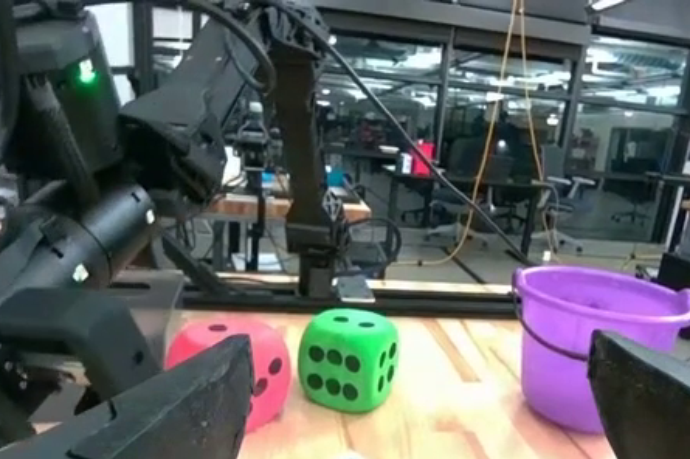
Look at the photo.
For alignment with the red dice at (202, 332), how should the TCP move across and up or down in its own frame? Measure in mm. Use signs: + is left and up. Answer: [+167, -146]
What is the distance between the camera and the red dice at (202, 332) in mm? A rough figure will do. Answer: 439
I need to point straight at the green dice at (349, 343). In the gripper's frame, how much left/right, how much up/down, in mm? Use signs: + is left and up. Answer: [+40, -166]
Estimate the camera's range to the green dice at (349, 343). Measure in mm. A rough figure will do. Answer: 464
